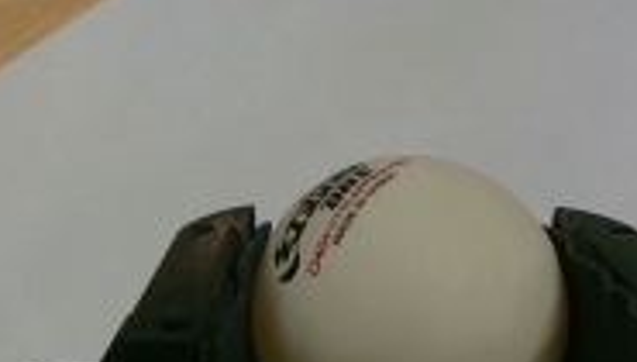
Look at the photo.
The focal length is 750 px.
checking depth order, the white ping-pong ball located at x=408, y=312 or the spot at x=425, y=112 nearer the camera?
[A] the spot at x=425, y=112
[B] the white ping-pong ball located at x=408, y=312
B
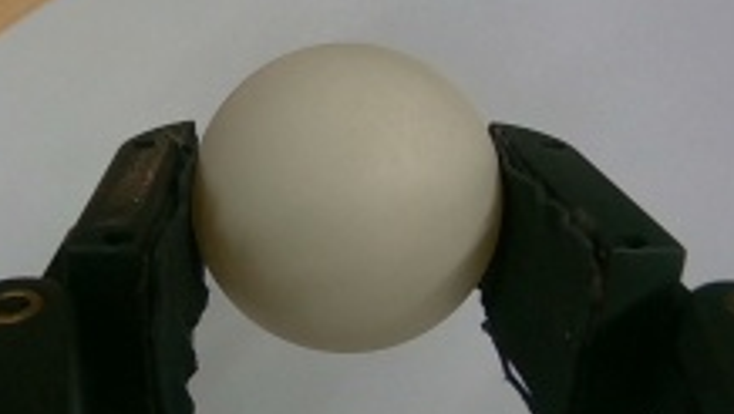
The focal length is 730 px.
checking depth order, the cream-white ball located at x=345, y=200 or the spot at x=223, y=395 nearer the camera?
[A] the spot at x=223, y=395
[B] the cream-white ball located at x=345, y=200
B
